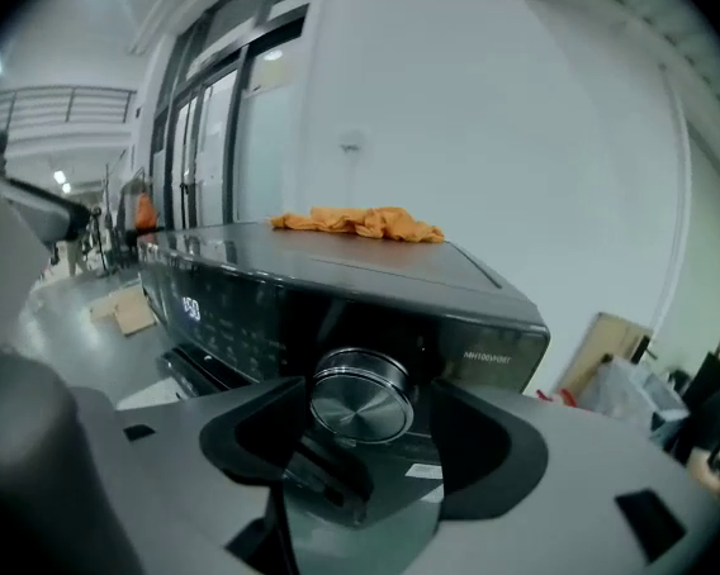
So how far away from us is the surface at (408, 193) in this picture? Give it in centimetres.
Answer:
approximately 77 centimetres
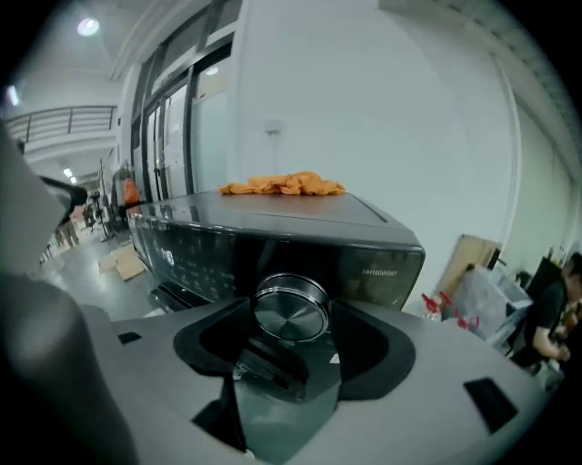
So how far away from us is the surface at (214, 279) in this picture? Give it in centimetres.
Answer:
approximately 13 centimetres
